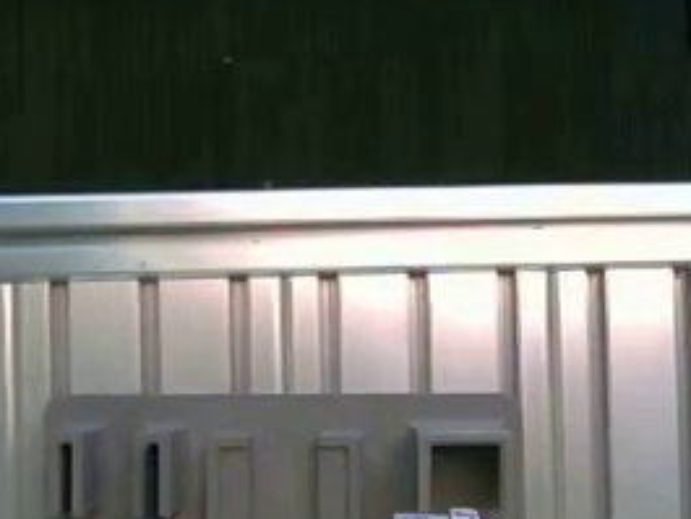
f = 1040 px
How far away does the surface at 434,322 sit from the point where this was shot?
45.8 centimetres from the camera.
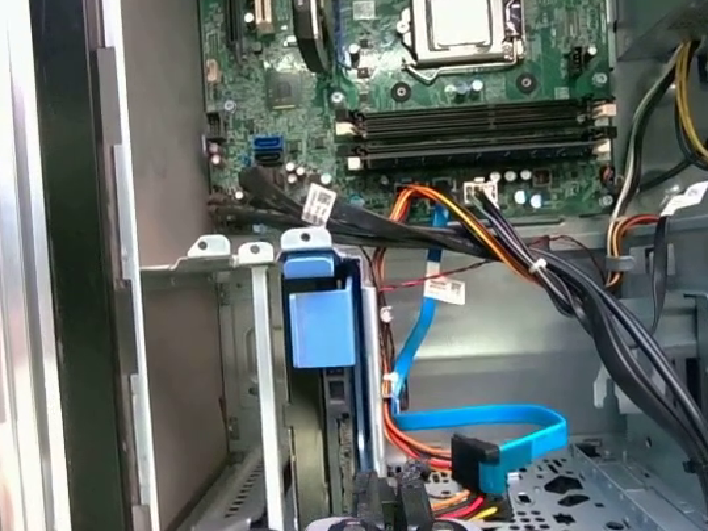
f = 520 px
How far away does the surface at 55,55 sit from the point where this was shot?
16.7 centimetres from the camera.
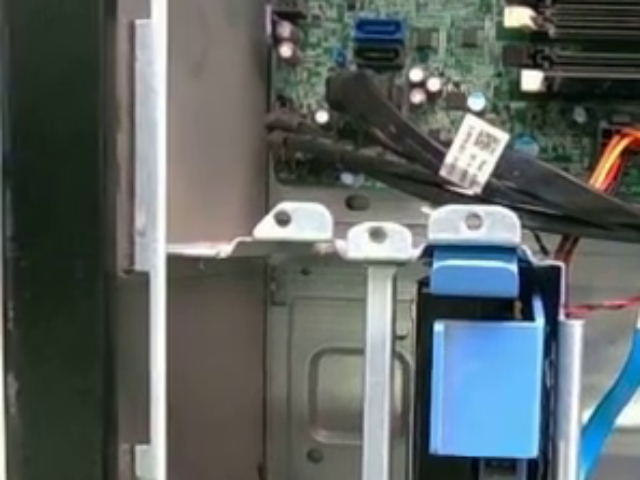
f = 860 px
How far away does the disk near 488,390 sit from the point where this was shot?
15.9 centimetres from the camera.
